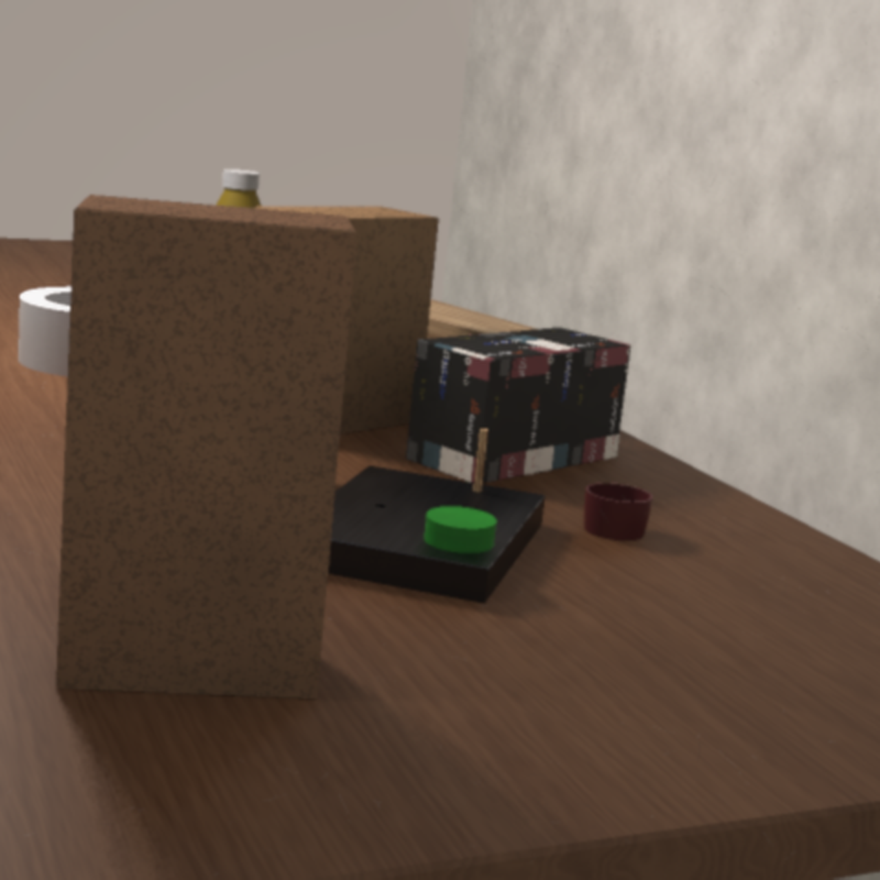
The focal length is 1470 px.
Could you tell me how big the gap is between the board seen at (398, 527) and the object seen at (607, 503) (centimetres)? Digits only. 2.2
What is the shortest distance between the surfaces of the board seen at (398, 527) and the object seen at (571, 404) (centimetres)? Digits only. 5.8
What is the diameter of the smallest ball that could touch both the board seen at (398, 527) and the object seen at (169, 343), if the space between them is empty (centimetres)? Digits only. 9.3
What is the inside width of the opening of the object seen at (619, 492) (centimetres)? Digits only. 3.5
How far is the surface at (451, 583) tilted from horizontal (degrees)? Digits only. 90
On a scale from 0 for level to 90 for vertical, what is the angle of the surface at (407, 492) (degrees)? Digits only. 0
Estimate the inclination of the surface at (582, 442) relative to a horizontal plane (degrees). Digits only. 90
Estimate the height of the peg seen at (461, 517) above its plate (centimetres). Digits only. 1.2
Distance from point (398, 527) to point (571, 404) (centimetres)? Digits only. 23.7
